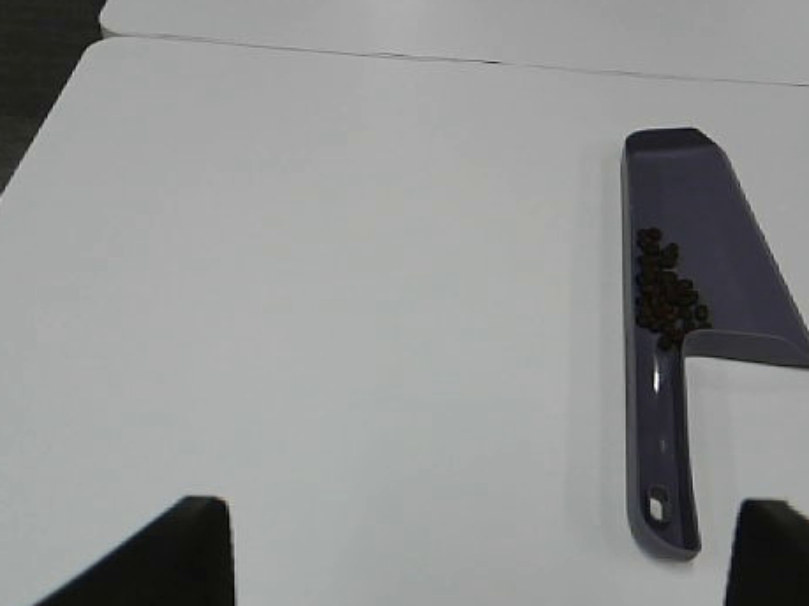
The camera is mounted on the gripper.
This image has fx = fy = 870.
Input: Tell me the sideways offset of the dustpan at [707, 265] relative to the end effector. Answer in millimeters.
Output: 142 millimeters to the right
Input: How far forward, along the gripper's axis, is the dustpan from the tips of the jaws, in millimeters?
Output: Approximately 410 millimeters
